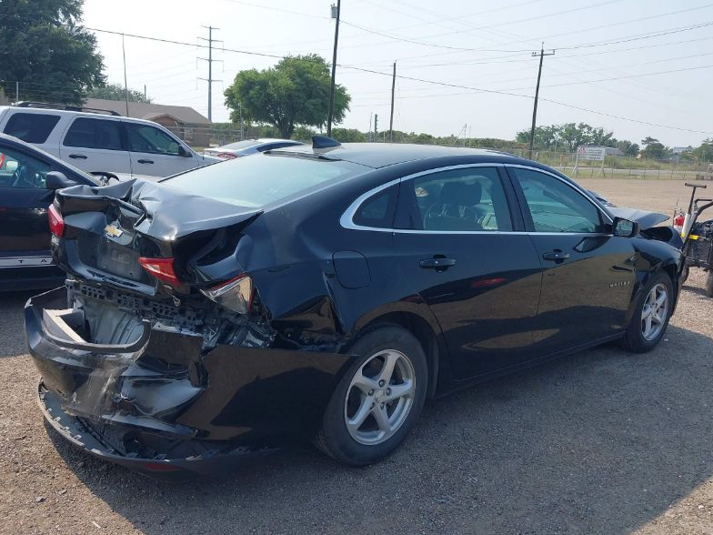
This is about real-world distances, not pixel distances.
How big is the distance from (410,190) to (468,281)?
25.3 inches

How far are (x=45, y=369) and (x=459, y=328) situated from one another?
7.55ft

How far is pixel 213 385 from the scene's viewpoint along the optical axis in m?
2.84

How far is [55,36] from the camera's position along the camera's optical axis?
41.3m

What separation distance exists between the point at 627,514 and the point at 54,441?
3090mm

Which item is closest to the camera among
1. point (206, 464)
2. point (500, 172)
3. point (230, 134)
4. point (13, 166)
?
point (206, 464)

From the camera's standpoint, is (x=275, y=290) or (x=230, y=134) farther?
(x=230, y=134)

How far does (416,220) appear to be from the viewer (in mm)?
3659

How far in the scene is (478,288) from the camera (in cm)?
386

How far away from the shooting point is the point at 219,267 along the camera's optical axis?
9.43 ft

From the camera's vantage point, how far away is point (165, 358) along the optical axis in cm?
292

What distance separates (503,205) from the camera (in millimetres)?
4220

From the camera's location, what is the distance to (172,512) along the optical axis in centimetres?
304

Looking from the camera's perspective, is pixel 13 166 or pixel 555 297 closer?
pixel 555 297

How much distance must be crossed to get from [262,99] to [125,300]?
49.2m

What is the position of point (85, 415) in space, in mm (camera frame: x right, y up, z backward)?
(-1287, -703, -3059)

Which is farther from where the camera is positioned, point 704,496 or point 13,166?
point 13,166

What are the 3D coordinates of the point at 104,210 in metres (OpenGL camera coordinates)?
(-1.38, 0.31, -3.51)

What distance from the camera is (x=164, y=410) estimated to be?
2850 millimetres

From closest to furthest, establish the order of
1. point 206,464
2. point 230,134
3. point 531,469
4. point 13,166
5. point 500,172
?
1. point 206,464
2. point 531,469
3. point 500,172
4. point 13,166
5. point 230,134

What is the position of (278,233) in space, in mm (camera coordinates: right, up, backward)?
(-369, 162, -3046)

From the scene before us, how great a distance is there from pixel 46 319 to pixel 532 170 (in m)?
3.27

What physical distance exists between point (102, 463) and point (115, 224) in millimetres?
1268
